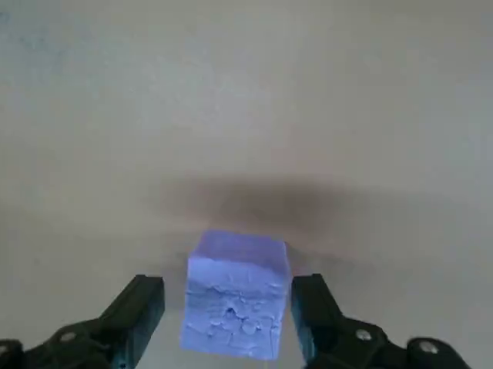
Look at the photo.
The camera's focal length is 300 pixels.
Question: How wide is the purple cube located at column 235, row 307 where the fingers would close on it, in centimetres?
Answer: A gripper closing on the purple cube located at column 235, row 307 needs an opening of about 5.7 centimetres.

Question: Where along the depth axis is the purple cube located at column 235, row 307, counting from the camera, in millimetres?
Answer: In camera coordinates, the purple cube located at column 235, row 307 has a depth of 170 millimetres.

